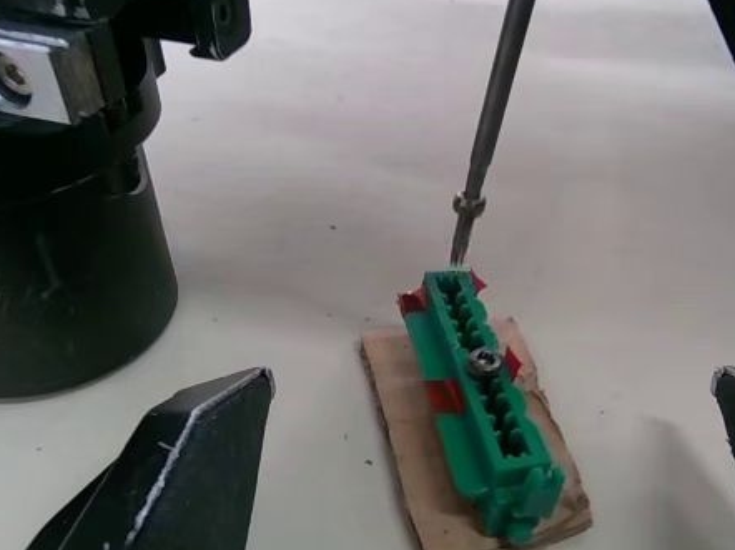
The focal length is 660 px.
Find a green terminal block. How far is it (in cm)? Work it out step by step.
Location: (504, 471)
Opposite edges: (438, 423), (520, 389)
Span in the image = sqrt((520 - 438)**2 + (423 - 389)**2) = 89 px
Physical span ~ 1.3 cm
Depth = focal length * physical span / span in the image = 660 * 1.3 / 89 = 9.6 cm
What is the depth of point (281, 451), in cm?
10.7
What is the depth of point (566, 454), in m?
0.104
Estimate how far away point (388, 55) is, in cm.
23.3
